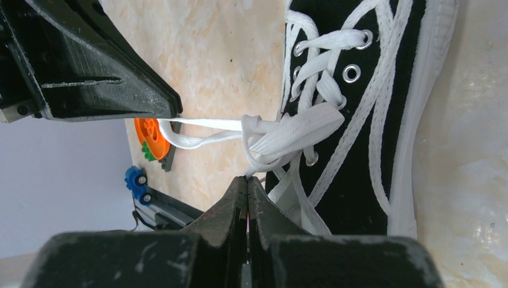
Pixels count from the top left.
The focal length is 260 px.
From the camera's own point of view, is the sole at pixel (440, 17) toward its left or right? -> right
If I add a logo on one half, which half makes it overlap the sole at pixel (440, 17), right or left? -> right
